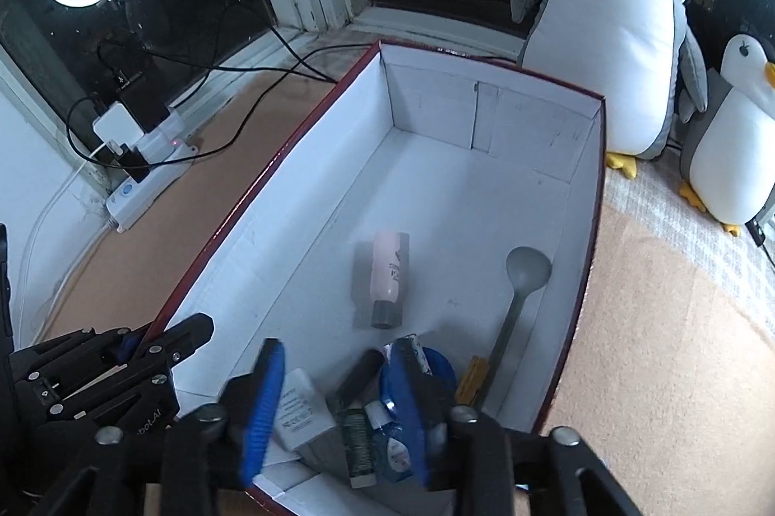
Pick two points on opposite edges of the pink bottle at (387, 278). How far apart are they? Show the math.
Real span ≈ 7.4 cm
Edge pixels: (384, 329), (390, 230)
Apparent span = √((390 - 384)² + (329 - 230)²) = 99 px
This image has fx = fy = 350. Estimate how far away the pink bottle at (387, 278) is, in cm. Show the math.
Distance = focal length · real span / apparent span = 350 · 7.4 / 99 = 26.2 cm
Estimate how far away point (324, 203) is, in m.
0.280
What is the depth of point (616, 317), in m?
0.201
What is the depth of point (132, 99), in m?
0.312
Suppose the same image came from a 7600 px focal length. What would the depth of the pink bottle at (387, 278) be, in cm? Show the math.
Distance = focal length · real span / apparent span = 7600 · 7.4 / 99 = 568.1 cm
